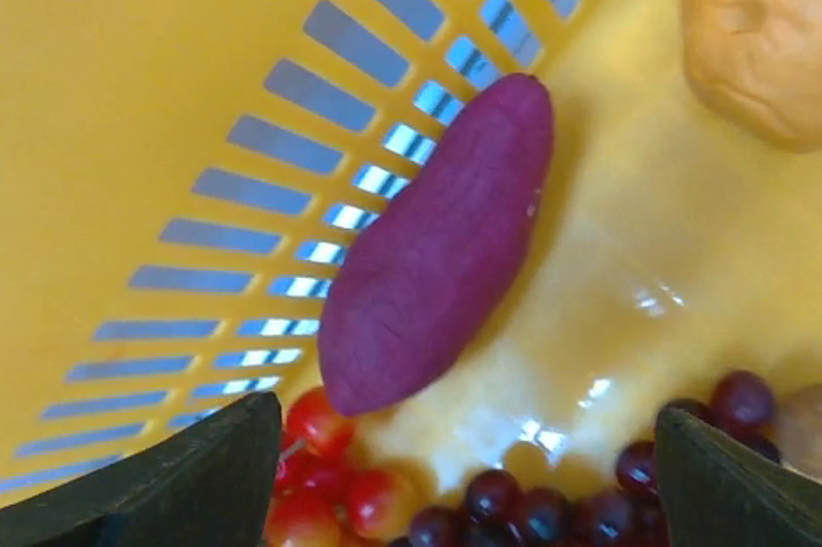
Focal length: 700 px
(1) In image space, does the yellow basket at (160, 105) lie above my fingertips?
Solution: yes
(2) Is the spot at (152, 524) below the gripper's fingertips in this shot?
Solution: yes
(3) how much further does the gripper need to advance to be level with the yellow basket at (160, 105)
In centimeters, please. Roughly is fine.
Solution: 4
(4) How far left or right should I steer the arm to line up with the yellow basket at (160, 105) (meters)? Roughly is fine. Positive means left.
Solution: +0.06
